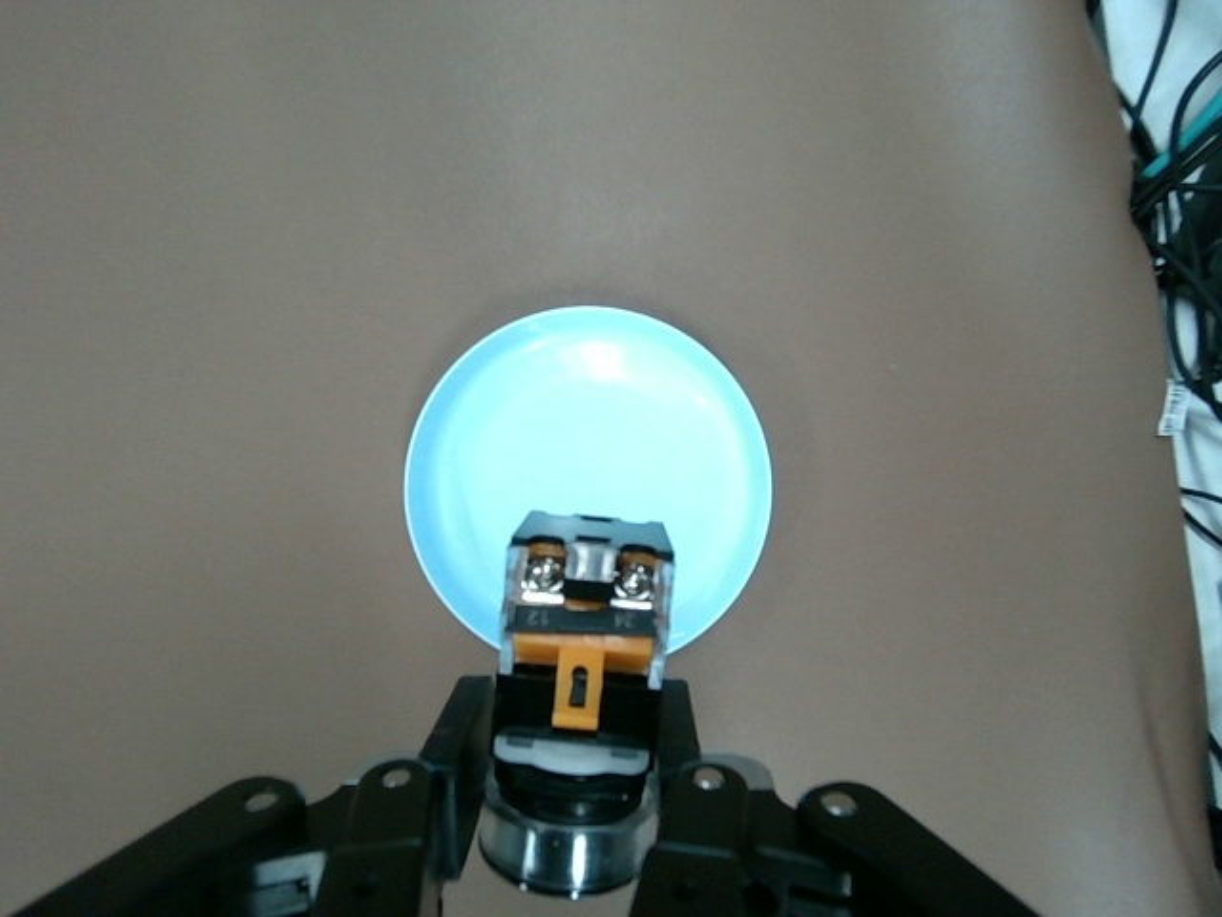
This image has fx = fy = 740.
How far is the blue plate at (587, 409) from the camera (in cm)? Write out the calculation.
Real span ≈ 18.4 cm
Edge pixels: (405, 471), (770, 483)
Apparent span = √((770 − 405)² + (483 − 471)²) = 365 px
Distance from the camera = focal length × real span / apparent span = 740 × 18.4 / 365 = 37.3 cm
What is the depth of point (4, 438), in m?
0.377
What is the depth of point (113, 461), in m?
0.380
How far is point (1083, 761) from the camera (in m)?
0.413
